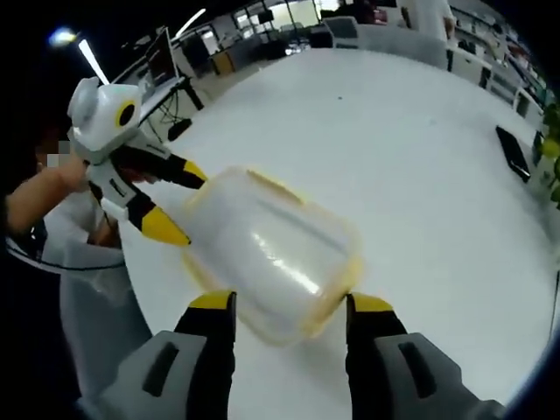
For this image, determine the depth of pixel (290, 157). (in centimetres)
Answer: 28.4
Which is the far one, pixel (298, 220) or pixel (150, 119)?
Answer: pixel (150, 119)
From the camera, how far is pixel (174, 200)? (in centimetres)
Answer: 31.9
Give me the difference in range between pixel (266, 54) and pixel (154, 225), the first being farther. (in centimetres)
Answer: 326.2
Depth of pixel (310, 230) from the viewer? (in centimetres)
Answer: 22.7
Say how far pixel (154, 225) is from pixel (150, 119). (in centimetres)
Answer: 98.1
